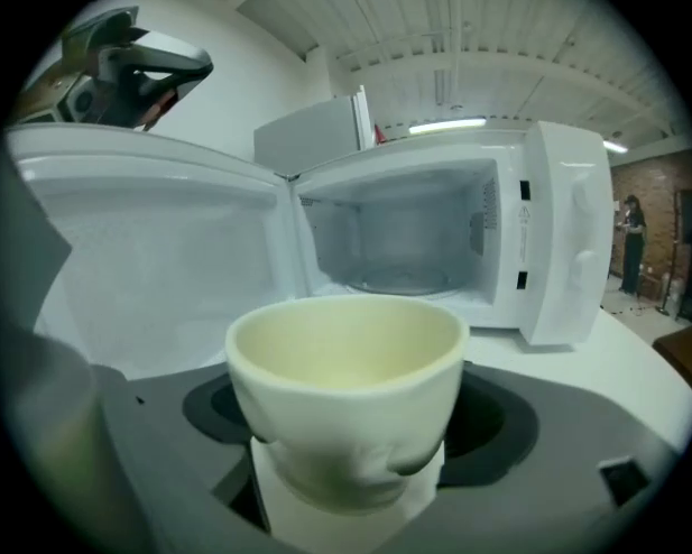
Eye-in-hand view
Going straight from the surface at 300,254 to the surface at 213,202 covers 156 millimetres.
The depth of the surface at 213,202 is 145 millimetres.
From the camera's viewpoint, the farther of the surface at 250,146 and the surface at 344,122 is the surface at 250,146.
